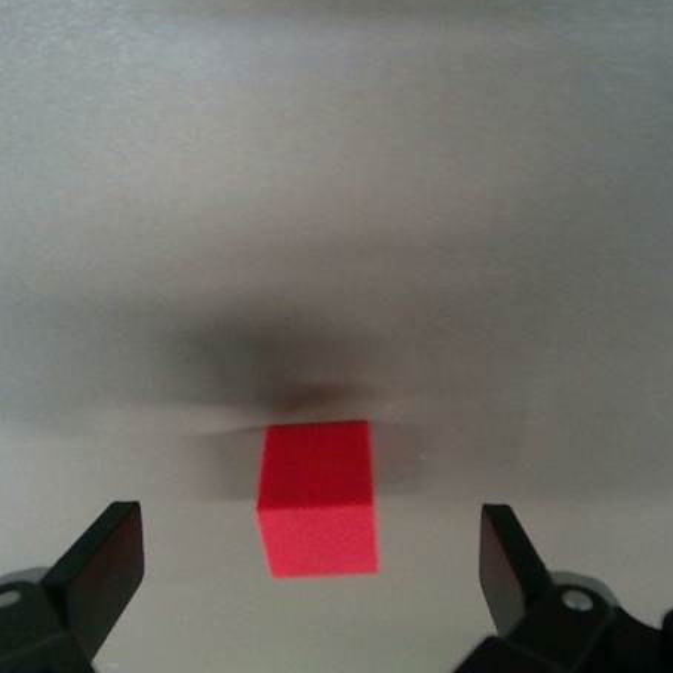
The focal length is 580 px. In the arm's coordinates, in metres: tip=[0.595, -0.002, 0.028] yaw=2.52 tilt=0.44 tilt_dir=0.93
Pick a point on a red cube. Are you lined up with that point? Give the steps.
Red cube: pixel (317, 498)
Spot straight below the gripper: (313, 528)
Error right in the picture ≈ 0.001 m
Error up in the picture ≈ 0.008 m
Picture right, in the arm's axes = (cos(yaw), sin(yaw)) = (cos(2.52), sin(2.52)) = (-0.813, 0.582)
Picture up, in the arm's axes = (-sin(yaw), cos(yaw)) = (-0.582, -0.813)
Move = error right × picture right + error up × picture up = 0.001 × (-0.813, 0.582) + 0.008 × (-0.582, -0.813) = (-0.005, -0.006) m
New position = tip + move = (0.595, -0.002) + (-0.005, -0.006) = (0.590, -0.008) m
Distance to move = √((-0.005)² + (-0.006)²) = 0.008 m
Lined up (within 0.02 m)? 0.008 < 0.02, so yes
